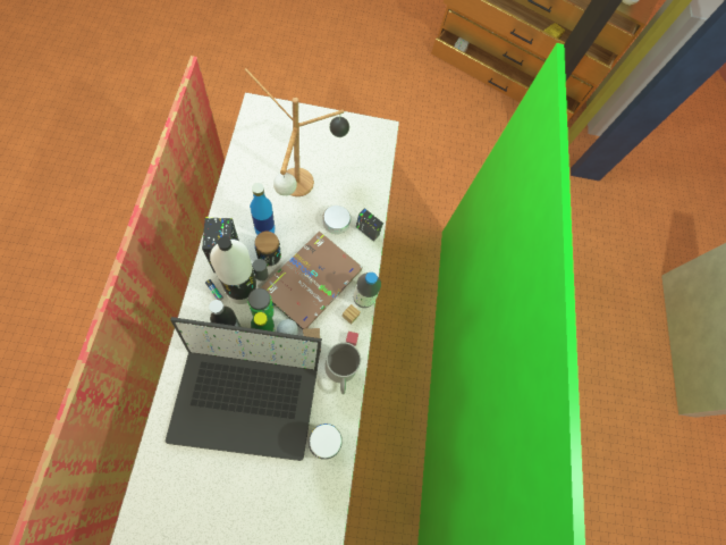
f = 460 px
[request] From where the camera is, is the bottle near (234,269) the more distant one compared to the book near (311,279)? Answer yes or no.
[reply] No
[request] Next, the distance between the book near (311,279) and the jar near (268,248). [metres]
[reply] About 0.15 m
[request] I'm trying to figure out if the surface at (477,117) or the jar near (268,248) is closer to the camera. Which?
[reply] The jar near (268,248)
